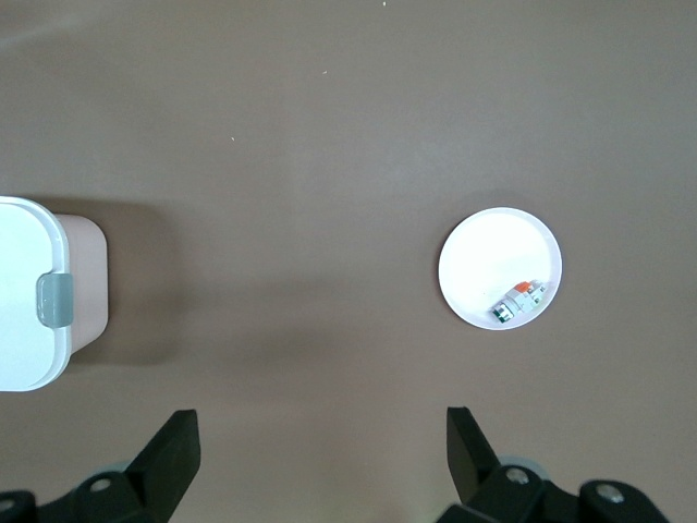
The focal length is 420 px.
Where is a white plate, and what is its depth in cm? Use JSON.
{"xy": [502, 247], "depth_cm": 64.0}
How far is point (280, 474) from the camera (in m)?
0.688
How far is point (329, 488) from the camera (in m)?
0.690
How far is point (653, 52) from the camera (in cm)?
61.1
